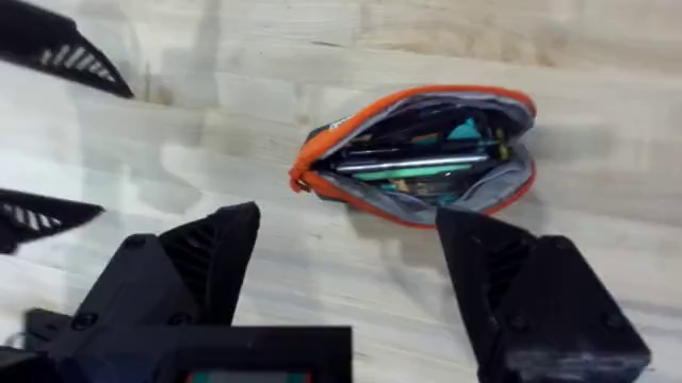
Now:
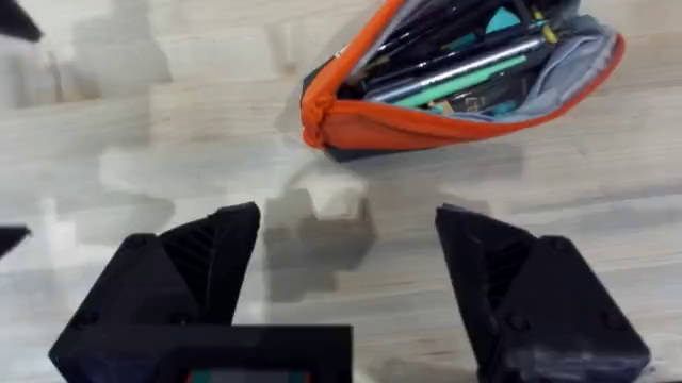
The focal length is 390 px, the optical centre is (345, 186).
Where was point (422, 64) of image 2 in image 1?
[394, 149]
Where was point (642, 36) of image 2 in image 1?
[584, 168]
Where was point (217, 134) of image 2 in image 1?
[243, 153]
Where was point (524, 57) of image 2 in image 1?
[468, 166]
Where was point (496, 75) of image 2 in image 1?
[443, 173]
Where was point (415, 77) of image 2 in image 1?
[380, 159]
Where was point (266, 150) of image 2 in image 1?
[273, 174]
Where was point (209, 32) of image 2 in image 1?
[255, 78]
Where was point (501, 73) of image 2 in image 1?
[447, 173]
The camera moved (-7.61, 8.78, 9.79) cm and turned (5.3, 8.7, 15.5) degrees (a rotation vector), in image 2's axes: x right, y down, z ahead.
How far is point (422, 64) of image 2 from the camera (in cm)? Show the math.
Same point in image 1: (394, 149)
Lens distortion: small
Without the rotation = (394, 149) rotated by (-5.3, -8.7, -15.5) degrees = (328, 181)
Parallax in y = 181 - 64 = 117 px
Pixels from centre = 181 - 186 = -5 px
Depth = (focal length * move down - pixels from centre * move ahead) / parallax = (390 * 8.78 - (-5) * 9.79) / 117 = (3424.2 - (-48.95)) / 117 = 3473.15 / 117 = 29.7 cm
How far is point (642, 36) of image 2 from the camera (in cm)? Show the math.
Same point in image 1: (584, 168)
Lens distortion: small
Without the rotation = (584, 168) rotated by (-5.3, -8.7, -15.5) degrees = (501, 153)
Parallax in x = 501 - 642 = -141 px
Pixels from centre = 501 - 345 = 156 px
Depth = (focal length * move right - pixels from centre * move ahead) / parallax = (390 * (-7.61) - 156 * 9.79) / (-141) = (-2967.9 - 1527.24) / (-141) = -4495.14 / (-141) = 31.9 cm
